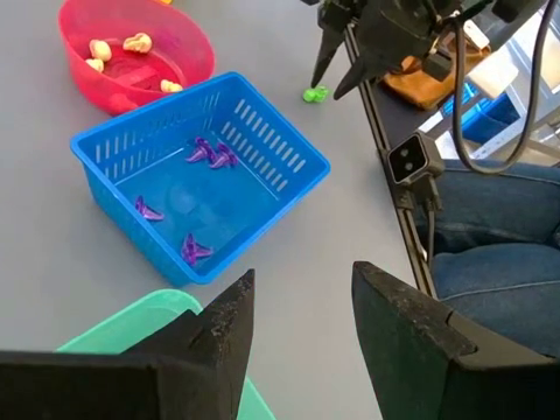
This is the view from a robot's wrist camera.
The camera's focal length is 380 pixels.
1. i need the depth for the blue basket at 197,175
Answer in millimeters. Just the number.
309
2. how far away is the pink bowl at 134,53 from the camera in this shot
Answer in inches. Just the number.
13.5
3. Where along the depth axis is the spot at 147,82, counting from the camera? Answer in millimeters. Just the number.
332
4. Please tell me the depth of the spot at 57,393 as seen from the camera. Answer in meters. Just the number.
0.034
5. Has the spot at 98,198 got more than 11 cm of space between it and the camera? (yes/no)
yes
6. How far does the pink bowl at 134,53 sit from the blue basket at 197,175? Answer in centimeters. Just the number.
13.9
